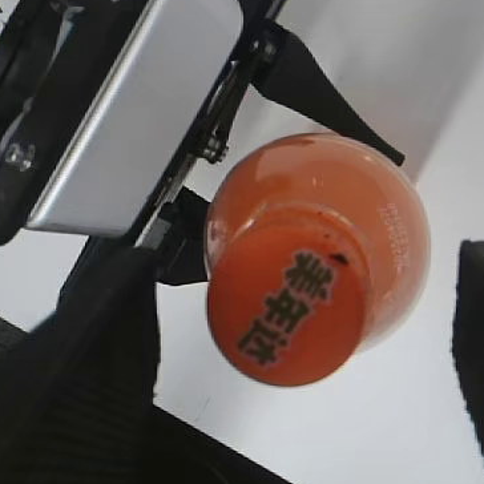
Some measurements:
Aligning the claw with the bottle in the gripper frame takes 0 cm right and 1 cm up.
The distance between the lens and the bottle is 12 cm.
